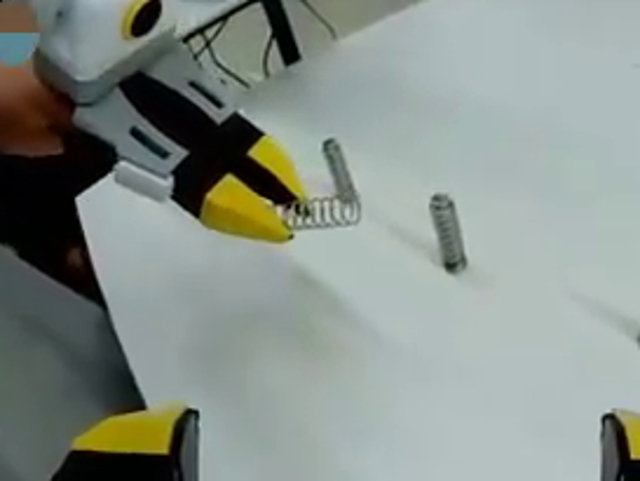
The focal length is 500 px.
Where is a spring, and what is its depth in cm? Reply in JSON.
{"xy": [315, 214], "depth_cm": 25.3}
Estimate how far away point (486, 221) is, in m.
0.36
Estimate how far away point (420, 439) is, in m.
0.24
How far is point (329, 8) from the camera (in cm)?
410.7
